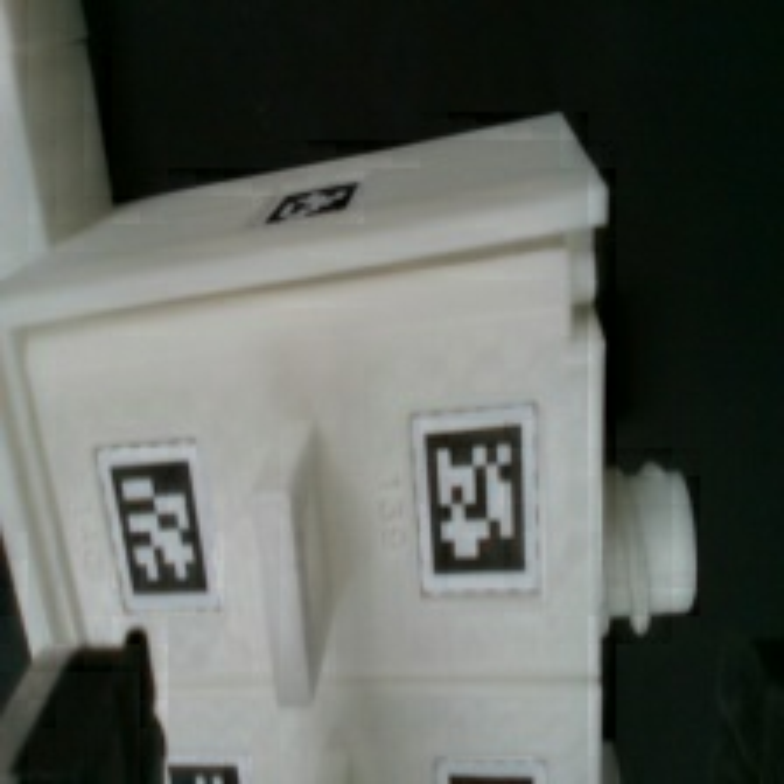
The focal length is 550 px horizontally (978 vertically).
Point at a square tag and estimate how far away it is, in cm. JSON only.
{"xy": [474, 470], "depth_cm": 11.4}
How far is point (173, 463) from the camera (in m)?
0.124
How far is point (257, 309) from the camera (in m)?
0.113
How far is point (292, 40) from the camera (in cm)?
15.5
